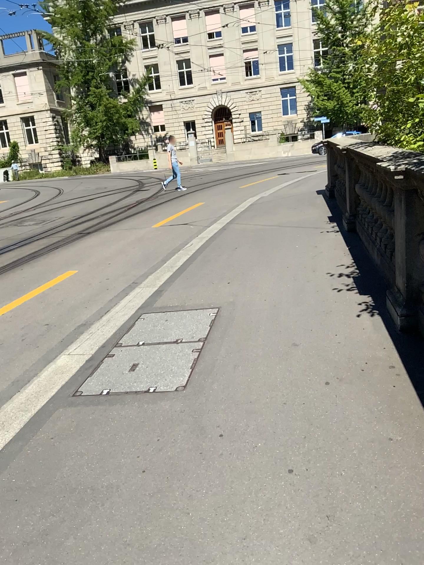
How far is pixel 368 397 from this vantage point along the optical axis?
2.40 metres

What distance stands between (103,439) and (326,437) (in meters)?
1.09

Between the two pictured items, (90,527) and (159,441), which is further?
(159,441)

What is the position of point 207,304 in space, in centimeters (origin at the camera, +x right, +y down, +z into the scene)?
(-5, 20, 407)

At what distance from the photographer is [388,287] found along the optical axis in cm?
374

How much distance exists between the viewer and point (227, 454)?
2119mm

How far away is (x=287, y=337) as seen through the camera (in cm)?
321

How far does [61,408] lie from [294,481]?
4.82 feet

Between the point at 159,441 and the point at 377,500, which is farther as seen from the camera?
the point at 159,441

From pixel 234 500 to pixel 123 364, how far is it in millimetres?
1578

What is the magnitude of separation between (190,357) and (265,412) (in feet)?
2.90

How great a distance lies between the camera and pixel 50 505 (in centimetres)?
197

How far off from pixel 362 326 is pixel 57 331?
2583mm

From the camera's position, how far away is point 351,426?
7.19 feet

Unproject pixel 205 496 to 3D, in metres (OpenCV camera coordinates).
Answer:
(-0.03, 0.86, 1.89)

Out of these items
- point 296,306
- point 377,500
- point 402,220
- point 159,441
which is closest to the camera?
point 377,500

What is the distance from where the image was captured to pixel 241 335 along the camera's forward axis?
3.36 meters

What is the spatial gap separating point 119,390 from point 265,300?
1.56 m

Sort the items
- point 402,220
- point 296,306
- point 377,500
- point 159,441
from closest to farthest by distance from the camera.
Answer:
1. point 377,500
2. point 159,441
3. point 402,220
4. point 296,306

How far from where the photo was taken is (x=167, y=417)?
8.17 feet

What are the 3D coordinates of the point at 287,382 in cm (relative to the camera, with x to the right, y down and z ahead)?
(42, 57, 265)

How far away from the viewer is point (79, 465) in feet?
7.18

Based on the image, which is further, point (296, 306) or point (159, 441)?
point (296, 306)
